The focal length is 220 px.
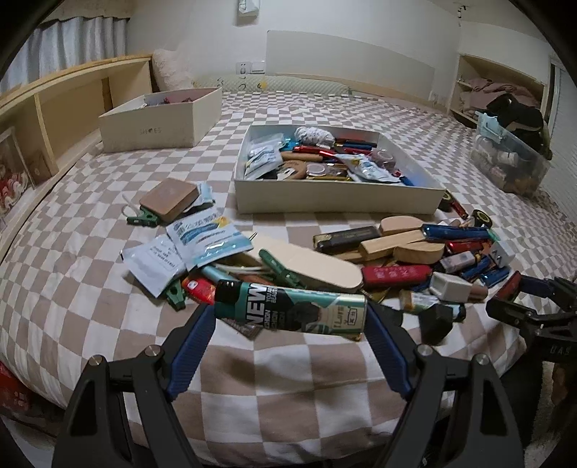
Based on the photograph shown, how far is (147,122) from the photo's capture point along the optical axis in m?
0.39

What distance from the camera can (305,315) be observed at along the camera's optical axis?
0.346 feet

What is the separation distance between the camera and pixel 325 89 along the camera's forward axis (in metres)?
1.00

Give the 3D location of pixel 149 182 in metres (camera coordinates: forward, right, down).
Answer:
(0.320, -0.239, -0.112)

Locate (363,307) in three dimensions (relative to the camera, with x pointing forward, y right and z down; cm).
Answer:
(10.3, 3.8, 3.0)

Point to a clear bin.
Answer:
(509, 162)

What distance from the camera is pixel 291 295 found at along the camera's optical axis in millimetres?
109

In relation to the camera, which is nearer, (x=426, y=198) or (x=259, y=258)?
(x=259, y=258)

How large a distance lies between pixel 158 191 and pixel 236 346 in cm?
23.8

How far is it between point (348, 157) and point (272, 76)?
1049mm

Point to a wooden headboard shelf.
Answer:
(54, 104)

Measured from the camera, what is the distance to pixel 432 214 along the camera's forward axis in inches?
12.06

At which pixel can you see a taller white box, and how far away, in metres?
[162, 122], 0.401 metres

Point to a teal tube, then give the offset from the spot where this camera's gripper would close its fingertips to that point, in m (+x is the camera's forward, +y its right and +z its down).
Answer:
(290,311), offset (-0.024, 0.002, -0.003)

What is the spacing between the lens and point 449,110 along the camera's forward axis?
114.0 cm

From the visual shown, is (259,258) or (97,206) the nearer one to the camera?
(259,258)

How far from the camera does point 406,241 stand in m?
0.23

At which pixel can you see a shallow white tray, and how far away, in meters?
(339, 196), 0.270 meters

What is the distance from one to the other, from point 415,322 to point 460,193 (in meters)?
0.38

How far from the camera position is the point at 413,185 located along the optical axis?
1.153ft

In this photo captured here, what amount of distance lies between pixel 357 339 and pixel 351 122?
26.75 inches
